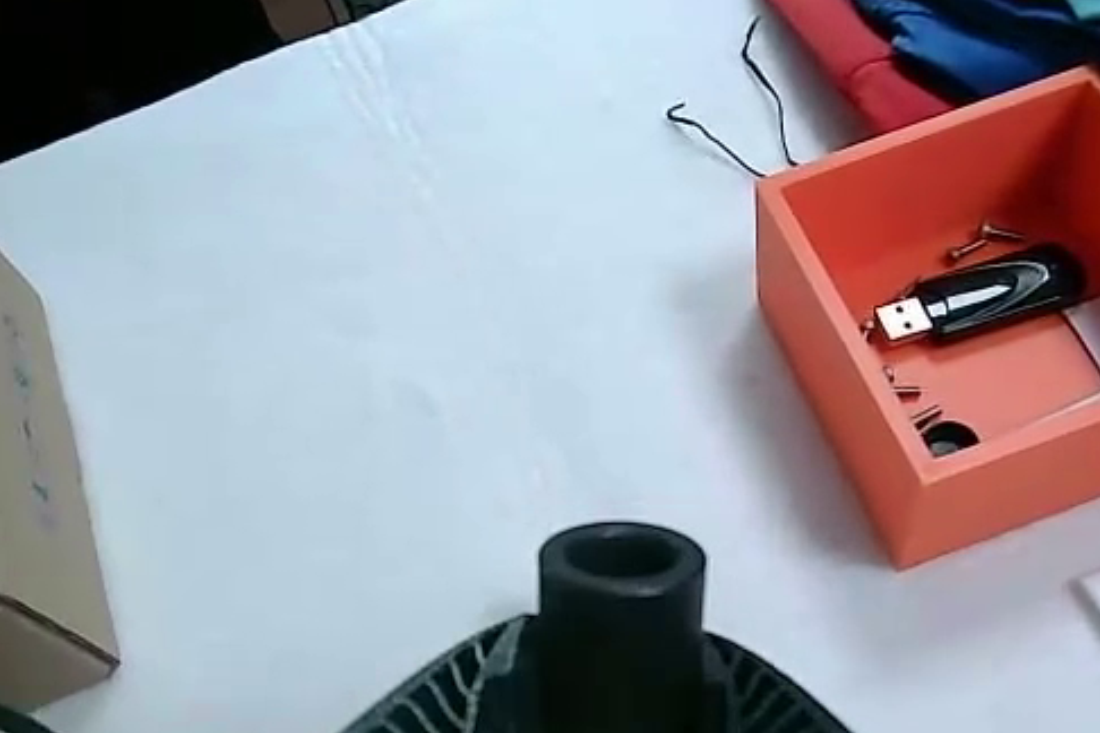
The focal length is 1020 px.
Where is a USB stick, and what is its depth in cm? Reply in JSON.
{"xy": [972, 304], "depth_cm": 29.1}
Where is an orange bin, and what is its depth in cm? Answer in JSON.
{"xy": [1037, 471], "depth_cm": 24.4}
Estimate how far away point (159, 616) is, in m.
0.29
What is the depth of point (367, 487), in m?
0.30
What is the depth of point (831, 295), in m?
0.25
